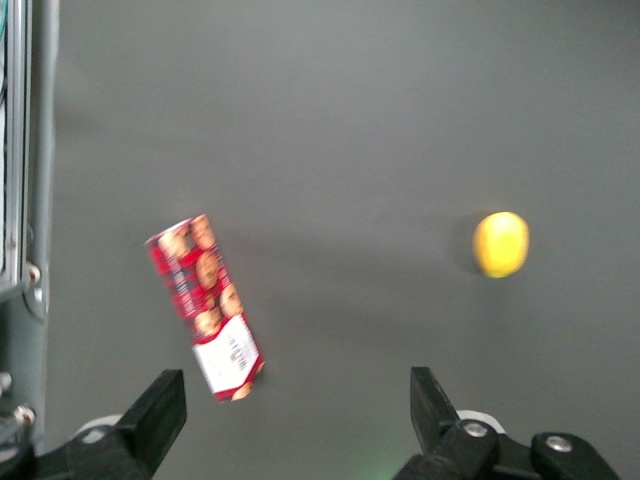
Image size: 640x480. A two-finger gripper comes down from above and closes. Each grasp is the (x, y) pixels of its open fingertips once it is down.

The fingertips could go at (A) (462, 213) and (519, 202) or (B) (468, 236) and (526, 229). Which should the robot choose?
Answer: B

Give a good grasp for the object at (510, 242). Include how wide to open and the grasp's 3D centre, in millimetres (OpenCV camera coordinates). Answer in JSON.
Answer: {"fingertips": [[461, 240], [531, 245]], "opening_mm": 89, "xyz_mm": [222, -3, 494]}

